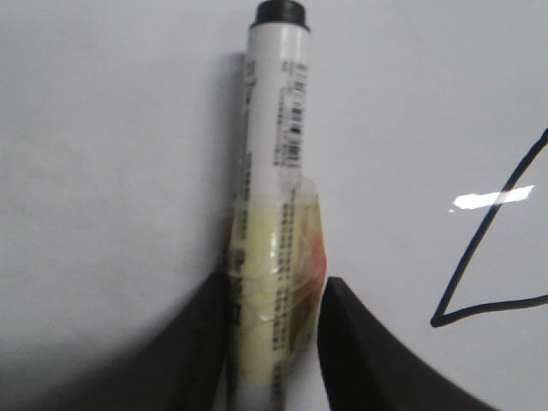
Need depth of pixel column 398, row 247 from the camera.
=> 13.2 centimeters.
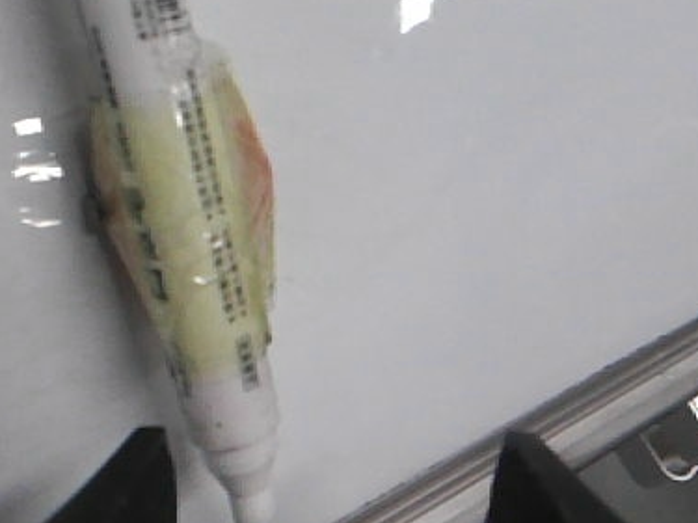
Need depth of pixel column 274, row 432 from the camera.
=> 15.5 centimeters.
